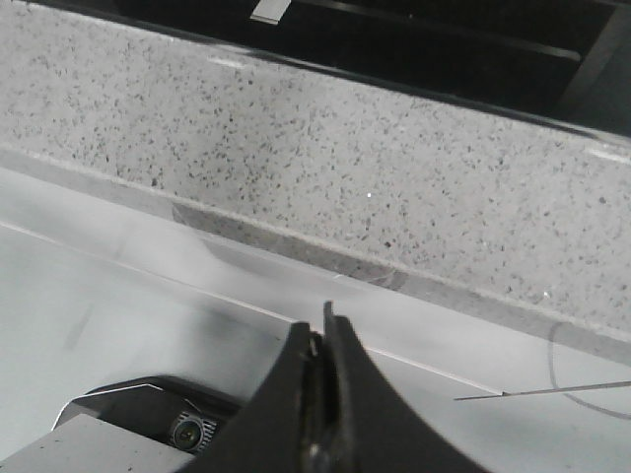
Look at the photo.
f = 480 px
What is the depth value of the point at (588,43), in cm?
23.6 cm from the camera.
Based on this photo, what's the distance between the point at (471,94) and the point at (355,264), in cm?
Estimated: 9.9 cm.
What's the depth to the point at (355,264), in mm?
Looks like 215 mm.
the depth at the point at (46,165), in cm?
23.6 cm from the camera.
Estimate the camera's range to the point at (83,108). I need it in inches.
The depth is 9.6 in.
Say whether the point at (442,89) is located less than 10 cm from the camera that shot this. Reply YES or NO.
NO
